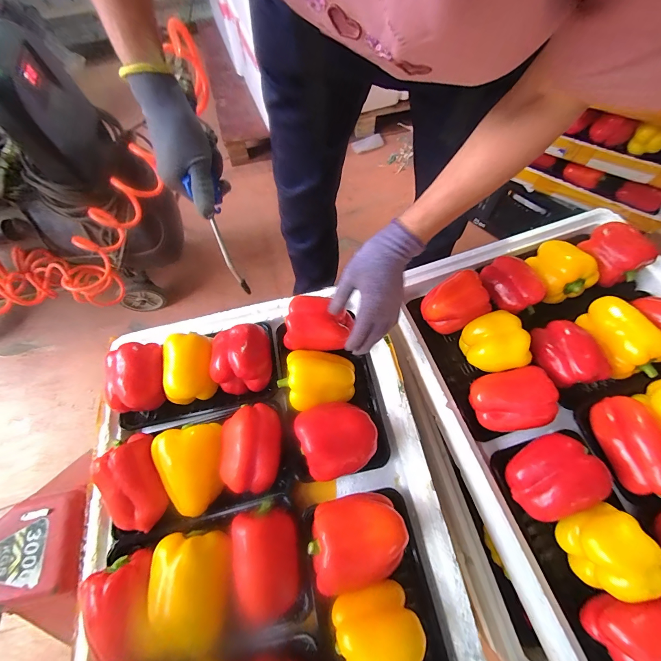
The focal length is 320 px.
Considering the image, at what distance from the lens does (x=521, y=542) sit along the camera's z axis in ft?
1.233

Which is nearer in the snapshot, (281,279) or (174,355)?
(174,355)

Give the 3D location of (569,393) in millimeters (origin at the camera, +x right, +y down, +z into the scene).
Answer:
(361, 95, 478)

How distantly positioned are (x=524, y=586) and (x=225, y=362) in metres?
0.464

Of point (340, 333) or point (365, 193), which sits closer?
point (340, 333)

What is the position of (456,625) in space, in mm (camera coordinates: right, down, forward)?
(139, 325, 349)

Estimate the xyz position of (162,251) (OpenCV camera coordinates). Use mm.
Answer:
(-459, -217, 867)

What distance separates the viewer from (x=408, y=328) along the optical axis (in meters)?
0.495

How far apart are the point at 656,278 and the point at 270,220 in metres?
1.229

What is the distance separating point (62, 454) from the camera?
0.863 metres

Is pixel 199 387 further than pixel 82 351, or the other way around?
pixel 82 351

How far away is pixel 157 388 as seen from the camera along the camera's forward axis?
46.5 cm

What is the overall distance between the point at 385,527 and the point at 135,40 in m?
0.540

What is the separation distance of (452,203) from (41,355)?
3.897 ft

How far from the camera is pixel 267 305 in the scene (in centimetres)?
53.9

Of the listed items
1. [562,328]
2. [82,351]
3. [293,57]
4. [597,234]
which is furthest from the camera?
[82,351]

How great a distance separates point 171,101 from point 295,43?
196mm

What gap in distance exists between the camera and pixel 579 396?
1.529 ft

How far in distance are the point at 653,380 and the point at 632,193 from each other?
0.669m

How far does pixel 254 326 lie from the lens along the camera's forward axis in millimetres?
483

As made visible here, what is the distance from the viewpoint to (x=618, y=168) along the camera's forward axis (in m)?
0.782

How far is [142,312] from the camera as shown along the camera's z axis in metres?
1.039

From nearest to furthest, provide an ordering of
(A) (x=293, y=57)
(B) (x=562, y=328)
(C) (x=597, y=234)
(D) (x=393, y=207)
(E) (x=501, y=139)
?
(E) (x=501, y=139)
(A) (x=293, y=57)
(B) (x=562, y=328)
(C) (x=597, y=234)
(D) (x=393, y=207)
